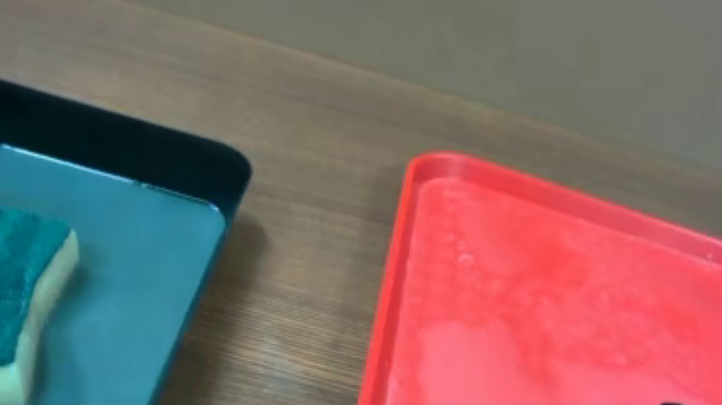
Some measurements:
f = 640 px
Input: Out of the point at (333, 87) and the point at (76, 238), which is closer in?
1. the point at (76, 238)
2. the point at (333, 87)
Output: 1. the point at (76, 238)
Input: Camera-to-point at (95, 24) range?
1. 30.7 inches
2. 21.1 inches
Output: 2. 21.1 inches
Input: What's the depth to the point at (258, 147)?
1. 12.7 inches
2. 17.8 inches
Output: 2. 17.8 inches
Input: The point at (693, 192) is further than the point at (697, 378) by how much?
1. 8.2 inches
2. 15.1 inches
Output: 1. 8.2 inches
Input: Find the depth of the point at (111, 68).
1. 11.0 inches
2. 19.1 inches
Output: 2. 19.1 inches
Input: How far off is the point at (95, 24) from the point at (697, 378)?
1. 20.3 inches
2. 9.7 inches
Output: 1. 20.3 inches
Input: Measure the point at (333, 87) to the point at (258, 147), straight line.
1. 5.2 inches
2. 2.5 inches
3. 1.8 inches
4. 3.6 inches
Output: 1. 5.2 inches
